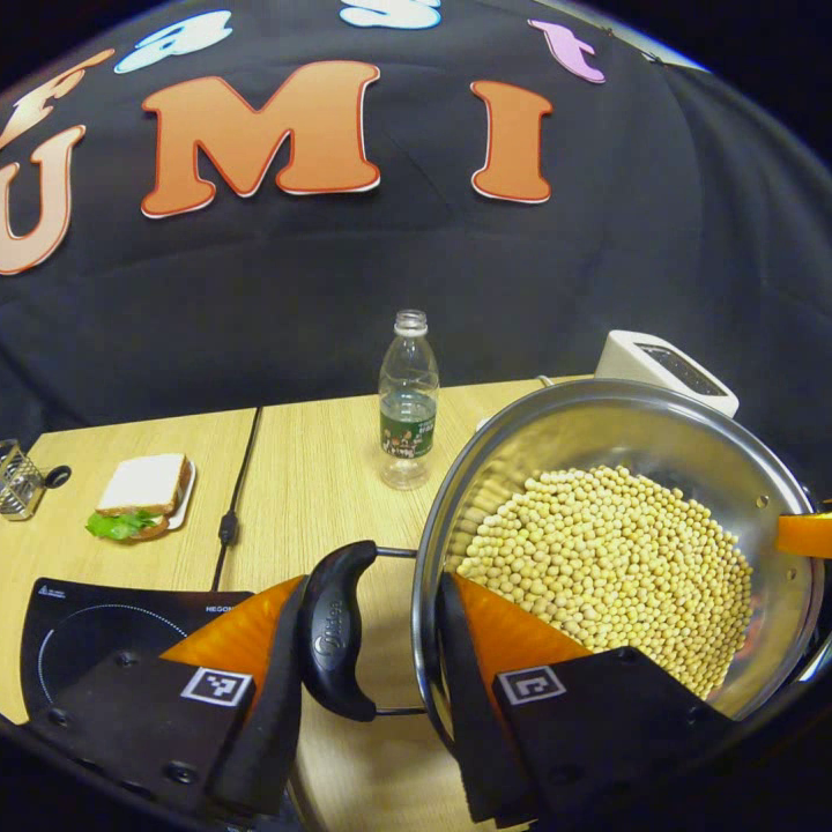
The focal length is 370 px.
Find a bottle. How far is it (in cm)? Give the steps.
Position in the image: (410, 368)
Edges: (379, 399), (436, 399)
Apparent size = 436 - 379 = 57 px
Physical size ≈ 5.7 cm
Depth = focal length * physical size / apparent size = 370 * 5.7 / 57 = 37.0 cm
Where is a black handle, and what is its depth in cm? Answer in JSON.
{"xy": [328, 625], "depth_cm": 10.4}
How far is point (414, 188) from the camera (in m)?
0.41
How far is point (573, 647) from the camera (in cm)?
7.5
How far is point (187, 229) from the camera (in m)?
0.42
